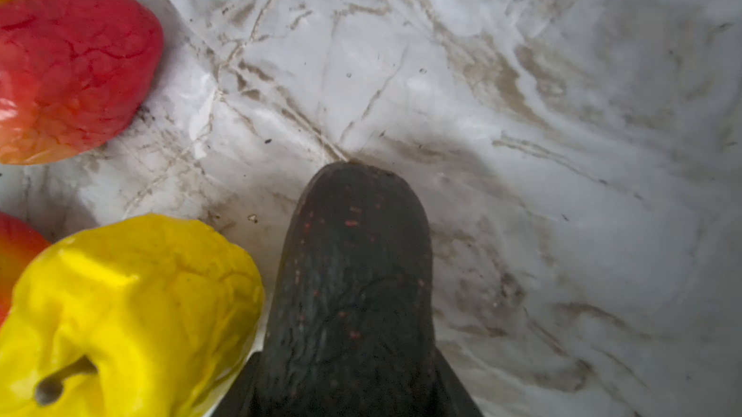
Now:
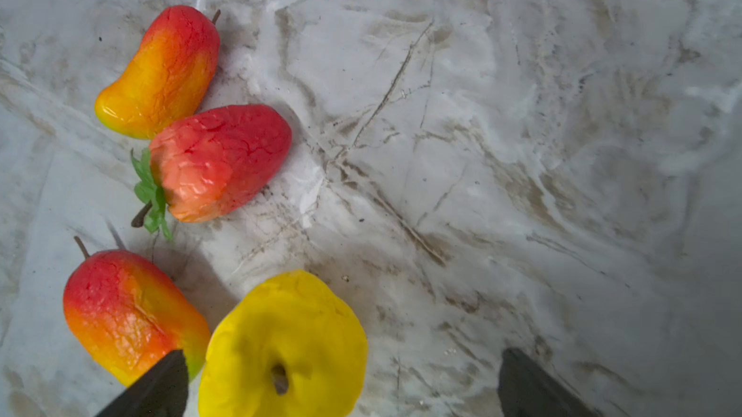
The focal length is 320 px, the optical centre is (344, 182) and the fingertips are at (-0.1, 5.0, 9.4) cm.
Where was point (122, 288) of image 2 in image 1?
out of view
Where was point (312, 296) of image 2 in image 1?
[128, 252]
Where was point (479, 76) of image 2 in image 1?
out of view
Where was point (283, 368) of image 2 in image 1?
[86, 358]
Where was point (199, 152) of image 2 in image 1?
out of view
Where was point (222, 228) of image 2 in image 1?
[100, 169]
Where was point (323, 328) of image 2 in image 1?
[130, 297]
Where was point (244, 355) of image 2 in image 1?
[30, 344]
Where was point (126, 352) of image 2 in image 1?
out of view
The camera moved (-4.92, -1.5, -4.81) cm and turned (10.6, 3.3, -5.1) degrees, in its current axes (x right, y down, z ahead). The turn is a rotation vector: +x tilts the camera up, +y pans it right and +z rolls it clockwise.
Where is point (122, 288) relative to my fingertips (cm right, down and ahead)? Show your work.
In image 1: out of view, so can't triangulate
Depth ~ 15.0 cm
Right of the camera ~ -10.4 cm
Down from the camera ~ 4.7 cm
Offset = (right, down, depth) - fingertips = (-10.4, 4.7, 15.0) - (-0.1, 5.0, 9.4) = (-10.3, -0.3, 5.6) cm
If I closed now, would that point be between the fingertips? no
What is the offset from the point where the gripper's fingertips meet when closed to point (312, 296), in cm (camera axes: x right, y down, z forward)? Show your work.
In image 1: (128, 252)
Lens distortion: small
Corrected for the turn = (128, 252) rotated by (-10.6, -3.3, 5.1) degrees = (78, 299)
Shift in x = 78 - 312 = -234 px
Pixels from centre = 78 - 344 = -266 px
Depth = (focal length * move right - pixels from centre * move ahead) / shift = (320 * (-4.92) - (-266) * (-4.81)) / (-234) = (-1574.4 - 1279.46) / (-234) = -2853.86 / (-234) = 12.2 cm
Right of the camera ~ -1.2 cm
Down from the camera ~ 4.1 cm
Offset = (right, down, depth) - fingertips = (-1.2, 4.1, 12.2) - (-0.1, 5.0, 9.4) = (-1.1, -0.9, 2.8) cm
If I closed now, would that point be between the fingertips? no
